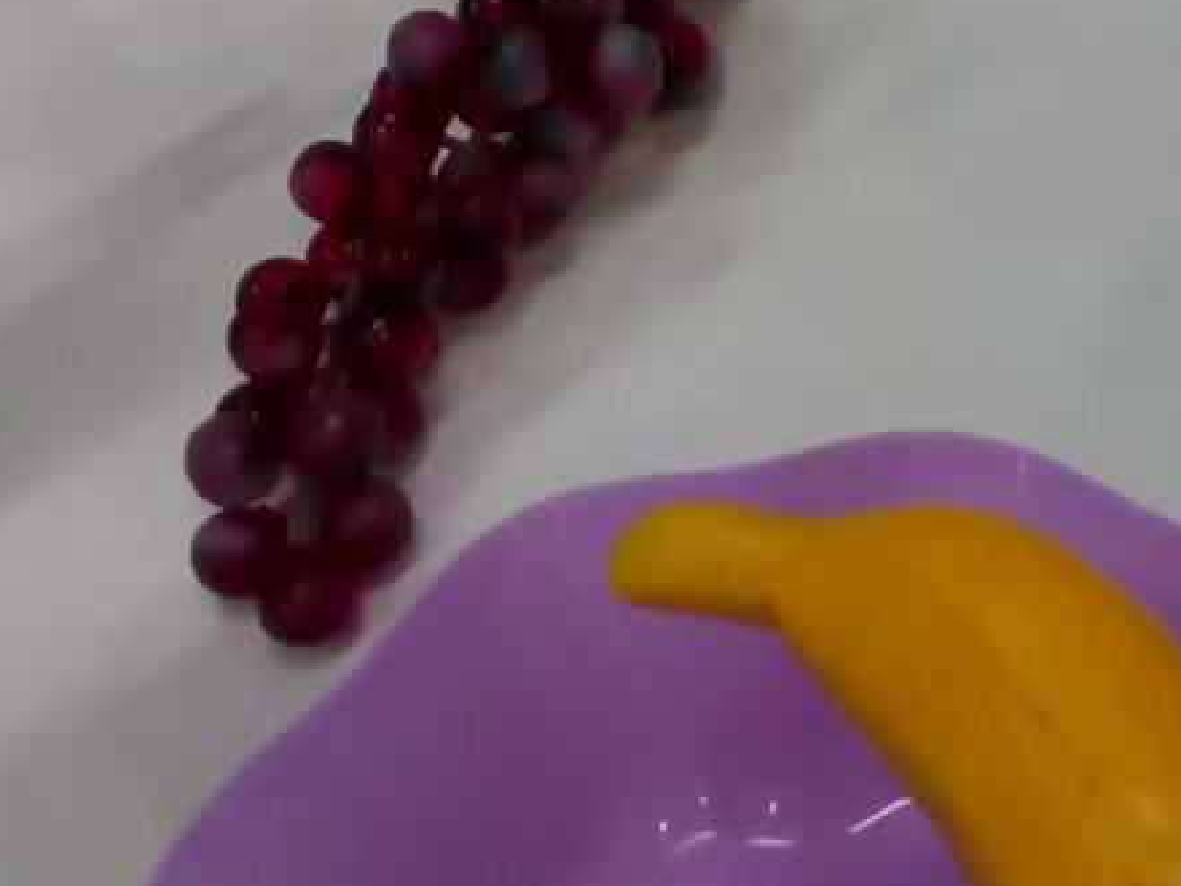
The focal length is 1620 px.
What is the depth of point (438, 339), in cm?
34.6
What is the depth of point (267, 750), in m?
0.255
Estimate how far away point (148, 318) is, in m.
0.367
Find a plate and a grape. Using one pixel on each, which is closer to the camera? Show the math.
Plate: at (562, 790), depth ≈ 27.3 cm
Grape: at (226, 465), depth ≈ 31.8 cm
Compare the depths: 27.3 < 31.8
Answer: plate
